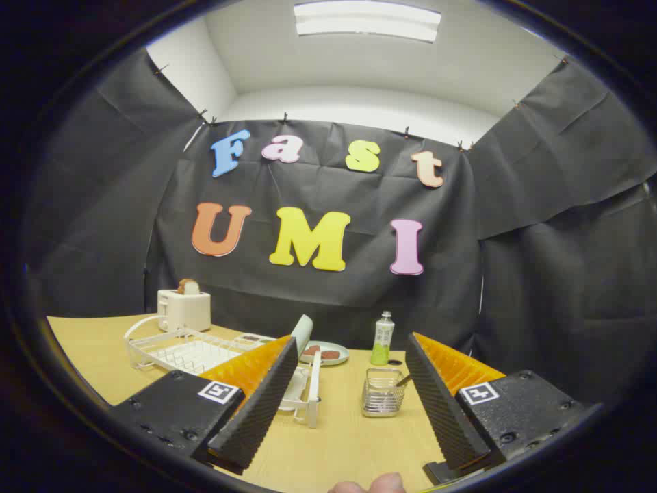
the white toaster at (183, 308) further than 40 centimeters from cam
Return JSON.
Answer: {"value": true}
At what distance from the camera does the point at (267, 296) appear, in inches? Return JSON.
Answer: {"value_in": 37.0}
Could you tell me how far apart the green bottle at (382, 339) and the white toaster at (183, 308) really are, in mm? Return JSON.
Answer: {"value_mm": 650}
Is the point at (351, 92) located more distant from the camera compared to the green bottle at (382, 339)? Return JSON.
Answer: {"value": true}
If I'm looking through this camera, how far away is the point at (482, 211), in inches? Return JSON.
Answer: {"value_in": 36.9}
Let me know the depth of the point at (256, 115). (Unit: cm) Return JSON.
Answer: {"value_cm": 124.1}
